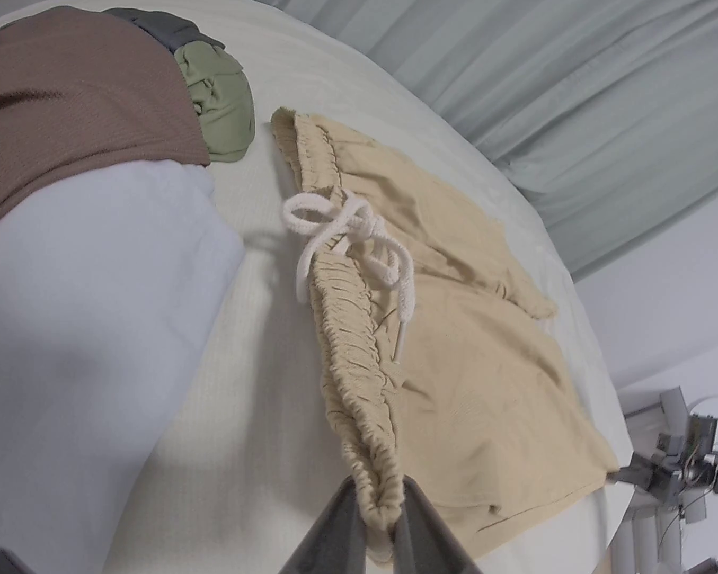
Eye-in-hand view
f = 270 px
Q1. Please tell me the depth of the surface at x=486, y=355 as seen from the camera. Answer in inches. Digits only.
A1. 8.8

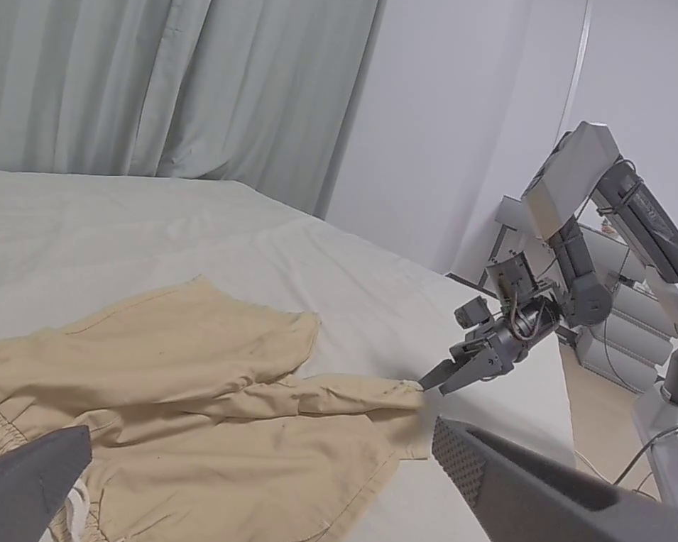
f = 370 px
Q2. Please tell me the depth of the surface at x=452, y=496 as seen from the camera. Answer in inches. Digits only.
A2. 14.4

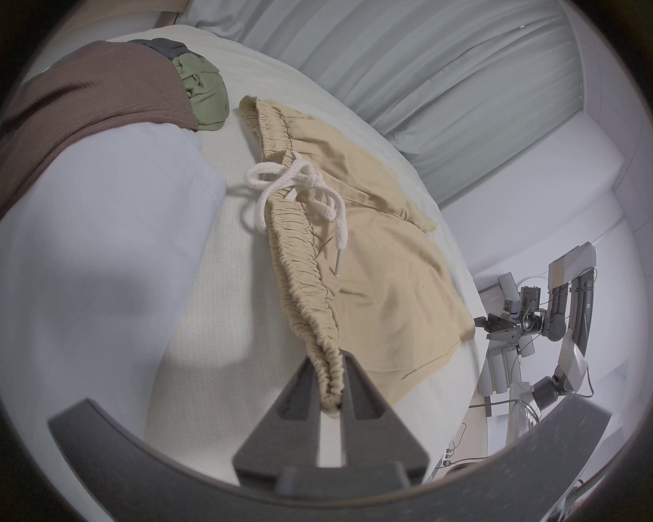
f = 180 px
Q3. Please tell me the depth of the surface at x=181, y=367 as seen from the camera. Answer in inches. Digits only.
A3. 2.4

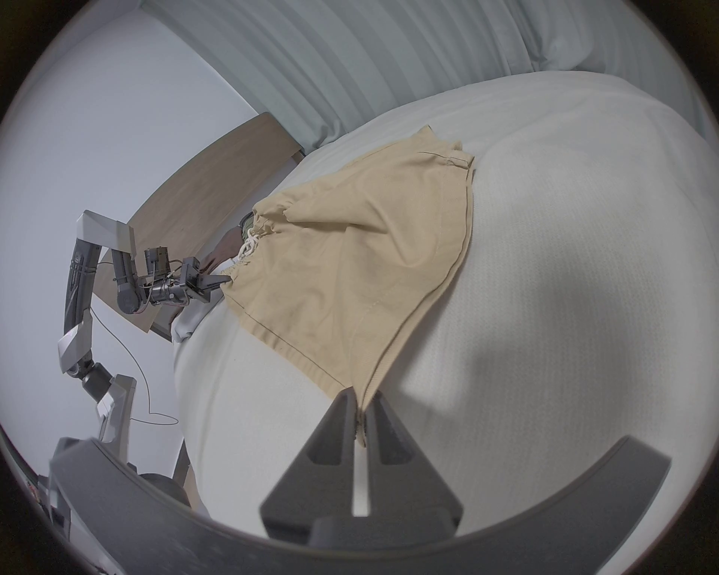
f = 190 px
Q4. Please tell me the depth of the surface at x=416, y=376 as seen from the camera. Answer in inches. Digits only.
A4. 3.7

